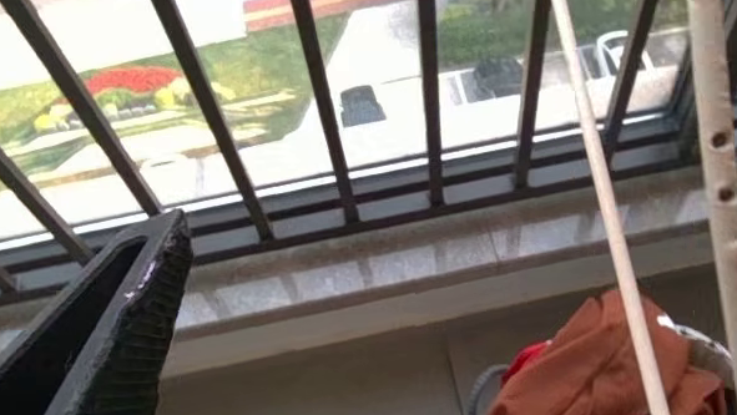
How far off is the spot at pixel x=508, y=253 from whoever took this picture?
1242 millimetres from the camera.
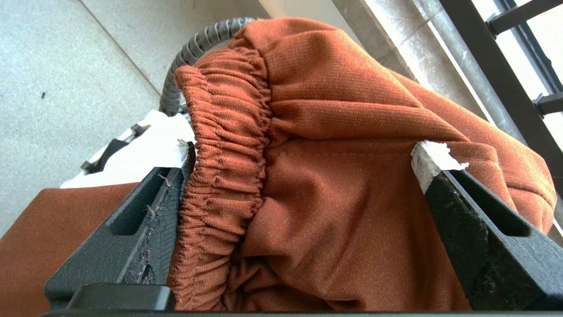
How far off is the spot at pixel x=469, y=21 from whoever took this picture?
352 millimetres from the camera.
